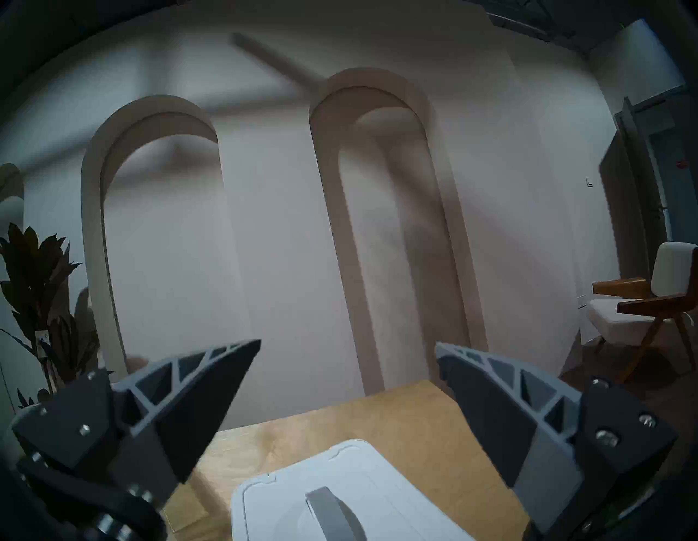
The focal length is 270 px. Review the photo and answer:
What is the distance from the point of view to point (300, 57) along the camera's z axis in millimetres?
1405

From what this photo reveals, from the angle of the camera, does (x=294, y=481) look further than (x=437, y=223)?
No

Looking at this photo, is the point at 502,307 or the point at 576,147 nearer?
the point at 502,307

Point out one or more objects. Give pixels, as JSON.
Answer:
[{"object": "white lid", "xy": [339, 502]}]

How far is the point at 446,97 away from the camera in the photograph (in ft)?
5.165

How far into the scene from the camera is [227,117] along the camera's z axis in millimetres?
1316

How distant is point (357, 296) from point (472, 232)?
791mm

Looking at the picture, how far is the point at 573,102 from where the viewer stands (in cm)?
213.8

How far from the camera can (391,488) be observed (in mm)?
290

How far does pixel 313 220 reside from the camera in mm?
1378

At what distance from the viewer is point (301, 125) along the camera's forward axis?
4.552 ft

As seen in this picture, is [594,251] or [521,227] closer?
[521,227]

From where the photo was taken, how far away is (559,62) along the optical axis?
2.163 metres

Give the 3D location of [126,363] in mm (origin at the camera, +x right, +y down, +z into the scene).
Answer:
(-1251, 539, 1327)

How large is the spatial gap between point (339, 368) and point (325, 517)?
46.47 inches

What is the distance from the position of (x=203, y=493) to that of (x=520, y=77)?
319.7cm

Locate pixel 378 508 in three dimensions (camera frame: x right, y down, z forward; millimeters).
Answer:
(38, 273, 263)

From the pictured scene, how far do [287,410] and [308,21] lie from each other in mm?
2292
